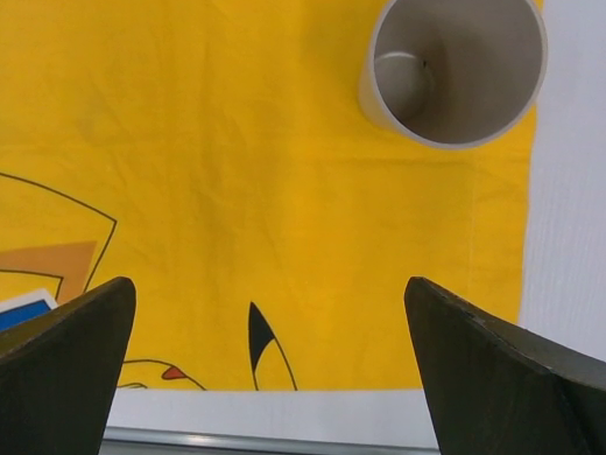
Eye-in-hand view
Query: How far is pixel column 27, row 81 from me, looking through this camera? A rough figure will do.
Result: 0.34 metres
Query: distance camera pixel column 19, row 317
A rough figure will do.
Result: 0.37 metres
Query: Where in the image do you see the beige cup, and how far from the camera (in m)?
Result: column 456, row 54, 0.30 metres
